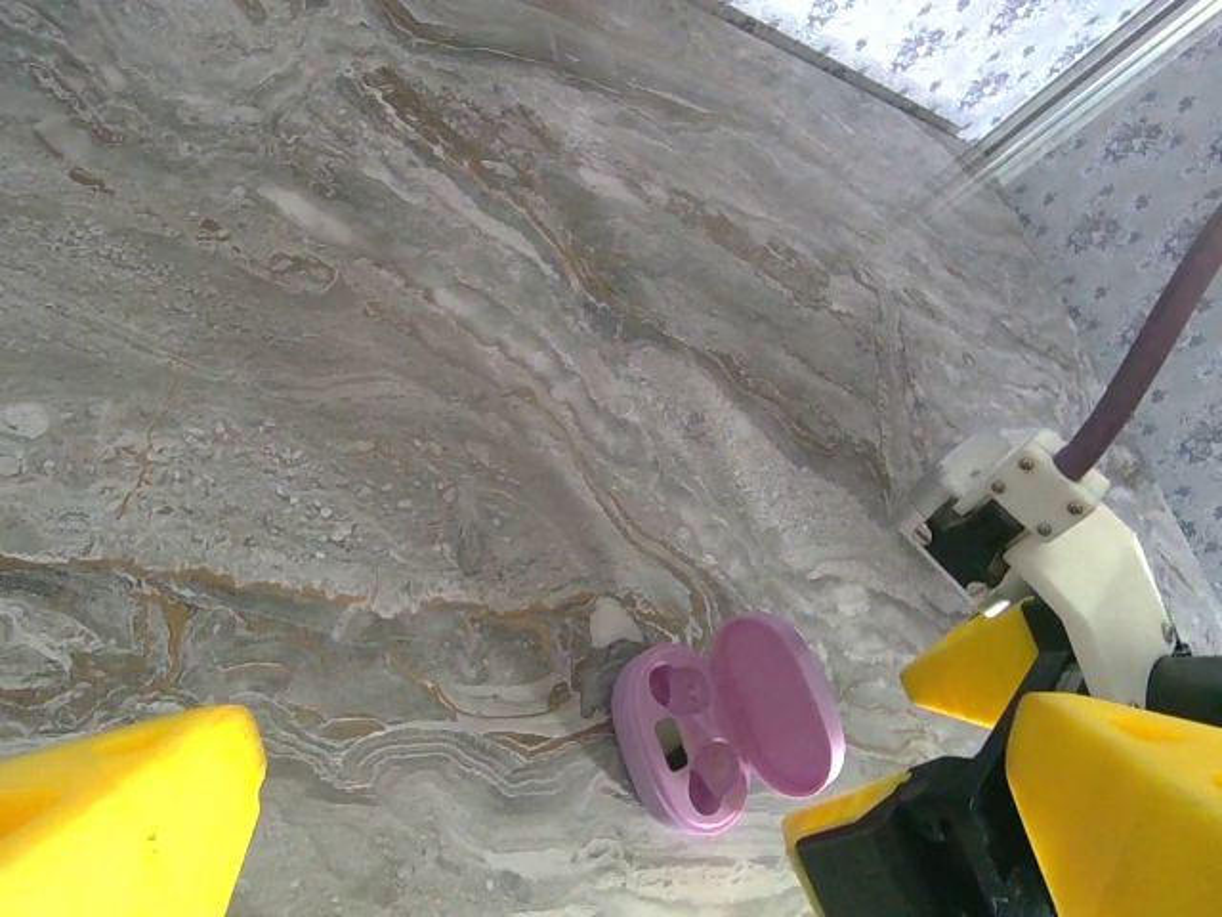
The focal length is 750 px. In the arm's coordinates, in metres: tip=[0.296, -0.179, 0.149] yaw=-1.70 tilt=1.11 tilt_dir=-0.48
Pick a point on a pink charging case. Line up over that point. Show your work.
Pink charging case: at (701, 725)
Going straight down, the gripper lands at: (332, 833)
Offset right in the image ≈ 0.106 m
Offset up in the image ≈ 0.037 m
Image right, in the arm's axes = (cos(yaw), sin(yaw)) = (cos(-1.70), sin(-1.70)) = (-0.129, -0.992)
Image up, in the arm's axes = (-sin(yaw), cos(yaw)) = (0.992, -0.129)
Move = offset right * image right + offset up * image up = 0.106 * (-0.129, -0.992) + 0.037 * (0.992, -0.129) = (0.023, -0.110) m
Goal = tip + move = (0.296, -0.179) + (0.023, -0.110) = (0.319, -0.289) m
Length of the move = sqrt(0.023^2 + (-0.110)^2) = 0.112 m
Lined up already (within 0.02 m)? 0.112 >= 0.02, so no
